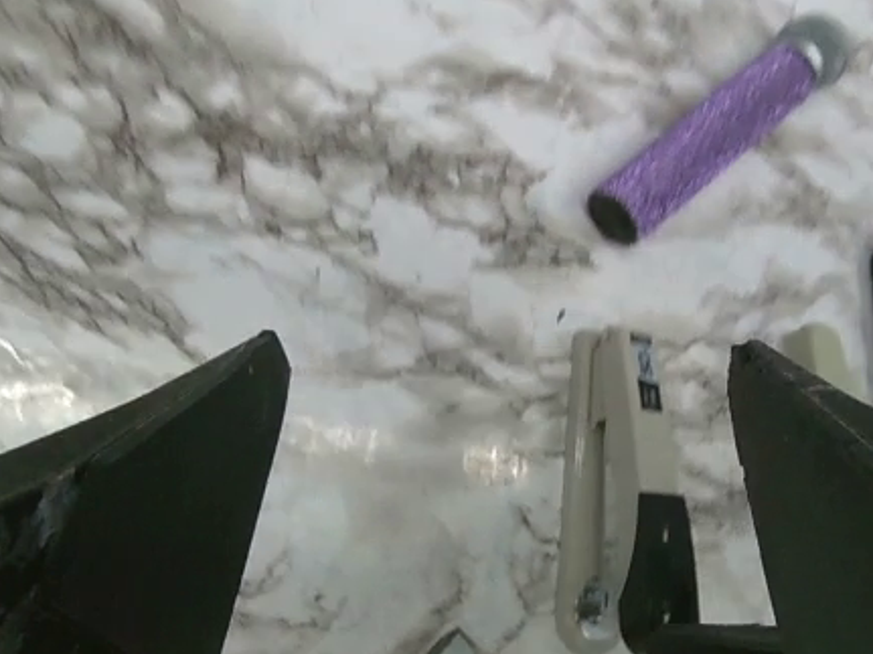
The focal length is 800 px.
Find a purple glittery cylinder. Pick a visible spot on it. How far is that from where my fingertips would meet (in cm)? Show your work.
Where the fingertips would meet: at (504, 360), depth ≈ 14.9 cm
Purple glittery cylinder: at (750, 104), depth ≈ 46.8 cm
Forward = object depth - fingertip depth = 46.8 - 14.9 = 31.9 cm
Right of the fingertips ≈ 13.2 cm
Down from the fingertips ≈ -11.1 cm
Distance = √(forward² + right² + down²) = √(31.9² + 13.2² + (-11.1)²) = 36.3 cm
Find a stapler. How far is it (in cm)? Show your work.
Position in the image: (624, 580)
Edges: (626, 331), (626, 644)
Apparent span = 644 - 331 = 313 px
Physical span ≈ 13.7 cm
Distance = focal length × physical span / apparent span = 800 × 13.7 / 313 = 35.0 cm
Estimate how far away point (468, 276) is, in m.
0.386
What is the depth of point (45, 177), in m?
0.302
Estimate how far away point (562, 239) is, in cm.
41.9
